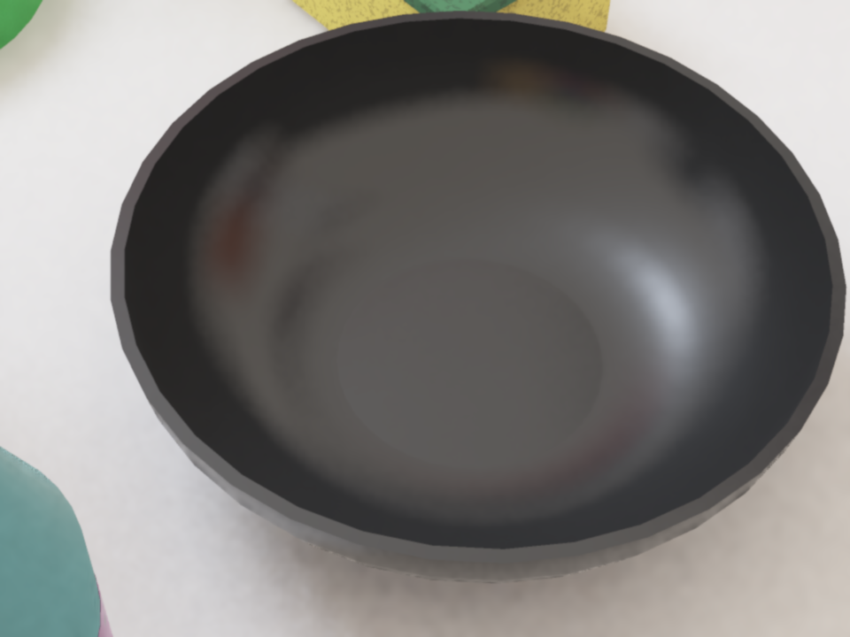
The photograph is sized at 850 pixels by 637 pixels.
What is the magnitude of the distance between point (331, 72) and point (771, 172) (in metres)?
0.111

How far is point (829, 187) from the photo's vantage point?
1.351 feet

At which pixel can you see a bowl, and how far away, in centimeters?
(477,294), 38.0 centimeters

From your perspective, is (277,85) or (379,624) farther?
(277,85)

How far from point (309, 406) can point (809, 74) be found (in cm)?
18.6

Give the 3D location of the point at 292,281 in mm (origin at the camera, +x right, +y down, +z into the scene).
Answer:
(-33, -9, 377)

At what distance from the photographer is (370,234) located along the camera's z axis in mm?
390

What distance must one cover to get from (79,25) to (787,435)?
25.0 centimetres

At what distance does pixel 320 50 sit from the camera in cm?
37.9

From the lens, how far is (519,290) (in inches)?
14.98

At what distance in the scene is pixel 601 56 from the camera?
0.383 metres

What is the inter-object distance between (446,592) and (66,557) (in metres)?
0.130

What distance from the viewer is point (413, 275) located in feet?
1.257

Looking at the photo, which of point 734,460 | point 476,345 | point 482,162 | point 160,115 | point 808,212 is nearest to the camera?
point 734,460

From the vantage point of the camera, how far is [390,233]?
39.1 cm

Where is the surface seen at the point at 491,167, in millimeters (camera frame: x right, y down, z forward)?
(17, -39, 396)

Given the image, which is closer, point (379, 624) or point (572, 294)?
point (379, 624)

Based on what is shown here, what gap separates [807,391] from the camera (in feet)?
1.023
